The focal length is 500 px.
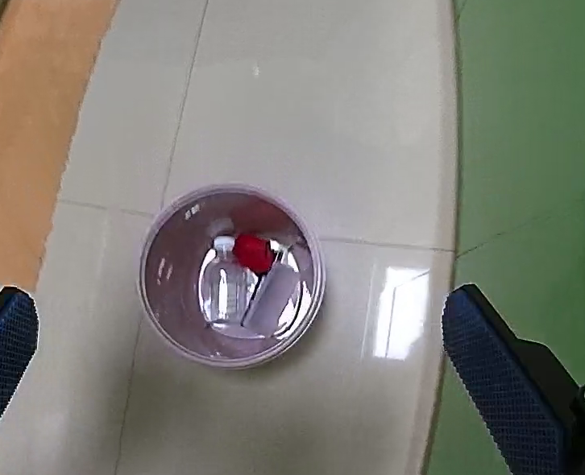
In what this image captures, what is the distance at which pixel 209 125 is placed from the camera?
78.4cm

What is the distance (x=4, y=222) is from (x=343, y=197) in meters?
0.59

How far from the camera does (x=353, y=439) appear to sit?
27.07 inches

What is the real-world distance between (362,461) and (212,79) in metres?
0.66

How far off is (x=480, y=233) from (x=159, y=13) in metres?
0.68

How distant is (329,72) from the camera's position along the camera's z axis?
2.595 ft

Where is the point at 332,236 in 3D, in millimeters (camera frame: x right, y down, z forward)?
(60, -1, 744)

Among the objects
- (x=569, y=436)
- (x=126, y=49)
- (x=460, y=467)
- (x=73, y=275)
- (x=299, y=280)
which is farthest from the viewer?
(x=126, y=49)

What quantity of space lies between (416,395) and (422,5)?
26.10 inches

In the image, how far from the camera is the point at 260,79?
2.605 ft

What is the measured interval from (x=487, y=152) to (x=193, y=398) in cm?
53.5

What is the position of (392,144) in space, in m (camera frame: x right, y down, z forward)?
(0.159, -0.144, 0.764)

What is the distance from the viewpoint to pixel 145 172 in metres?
0.78

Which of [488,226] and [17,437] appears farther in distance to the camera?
[17,437]

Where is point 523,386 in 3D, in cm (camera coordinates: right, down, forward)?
(4.3, 2.9, 8.2)

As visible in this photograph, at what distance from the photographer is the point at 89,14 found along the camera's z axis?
0.84 meters

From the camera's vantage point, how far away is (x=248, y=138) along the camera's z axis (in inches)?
30.56

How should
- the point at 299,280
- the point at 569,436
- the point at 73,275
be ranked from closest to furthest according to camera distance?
the point at 569,436
the point at 299,280
the point at 73,275

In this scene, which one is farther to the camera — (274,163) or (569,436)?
(274,163)

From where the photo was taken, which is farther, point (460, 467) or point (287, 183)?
point (287, 183)

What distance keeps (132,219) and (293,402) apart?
0.38 meters

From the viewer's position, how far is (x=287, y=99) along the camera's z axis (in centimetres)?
78.6

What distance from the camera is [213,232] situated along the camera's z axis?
67.0cm
